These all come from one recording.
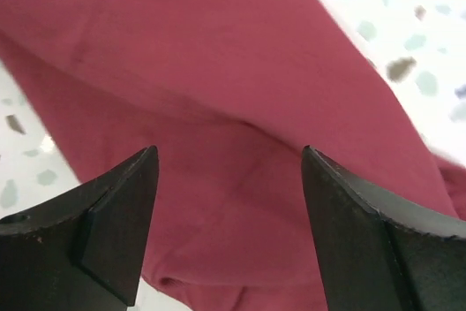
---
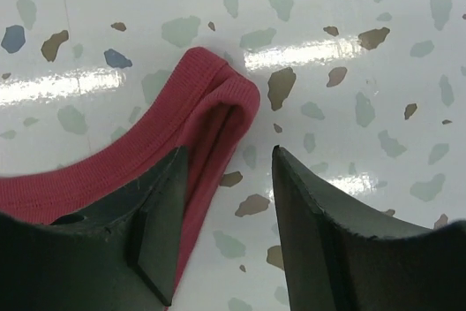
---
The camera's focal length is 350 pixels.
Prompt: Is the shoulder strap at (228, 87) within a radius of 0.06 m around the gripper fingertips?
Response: Yep.

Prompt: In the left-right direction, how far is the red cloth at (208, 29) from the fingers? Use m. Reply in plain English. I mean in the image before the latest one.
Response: Best guess: 0.013 m left.

